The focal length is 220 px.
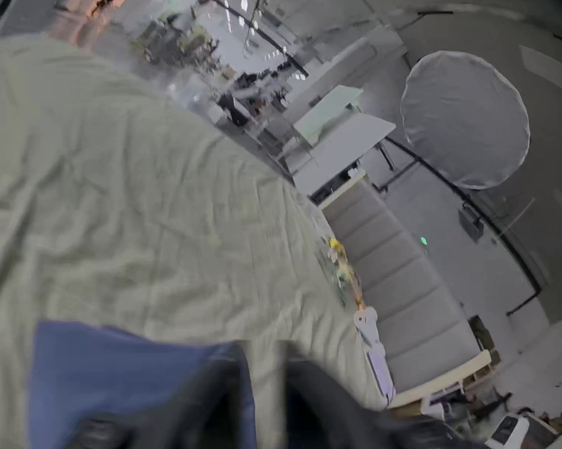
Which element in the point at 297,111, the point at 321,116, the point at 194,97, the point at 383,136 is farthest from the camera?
the point at 297,111

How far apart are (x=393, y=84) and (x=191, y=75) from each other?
594.8cm

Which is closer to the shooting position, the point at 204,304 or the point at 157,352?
the point at 157,352

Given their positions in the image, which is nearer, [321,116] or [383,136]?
[383,136]

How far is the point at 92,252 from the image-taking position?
0.191 meters

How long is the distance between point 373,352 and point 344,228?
683mm

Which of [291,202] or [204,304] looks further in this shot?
[291,202]

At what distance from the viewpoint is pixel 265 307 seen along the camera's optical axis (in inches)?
15.02

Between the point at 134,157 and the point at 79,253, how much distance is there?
254 mm

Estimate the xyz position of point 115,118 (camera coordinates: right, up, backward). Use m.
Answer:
(-0.378, 0.263, -0.378)

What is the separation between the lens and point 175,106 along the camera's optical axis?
28.48 inches

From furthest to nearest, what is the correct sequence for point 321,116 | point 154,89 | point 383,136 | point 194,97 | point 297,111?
point 297,111
point 321,116
point 194,97
point 383,136
point 154,89

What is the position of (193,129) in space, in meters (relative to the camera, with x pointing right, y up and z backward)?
(-0.302, 0.344, -0.690)

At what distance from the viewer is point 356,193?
1225 mm

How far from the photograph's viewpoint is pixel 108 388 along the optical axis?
10.7cm

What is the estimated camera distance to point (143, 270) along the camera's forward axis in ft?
0.780

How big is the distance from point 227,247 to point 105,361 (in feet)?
0.991

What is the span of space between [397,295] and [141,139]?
1008 mm

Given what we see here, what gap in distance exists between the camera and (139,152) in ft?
1.234

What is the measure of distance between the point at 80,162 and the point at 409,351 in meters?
1.060

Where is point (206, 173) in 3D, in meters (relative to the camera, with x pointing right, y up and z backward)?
(-0.193, 0.139, -0.546)

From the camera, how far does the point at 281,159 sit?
4.366m

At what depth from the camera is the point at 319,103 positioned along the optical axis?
4.270 m
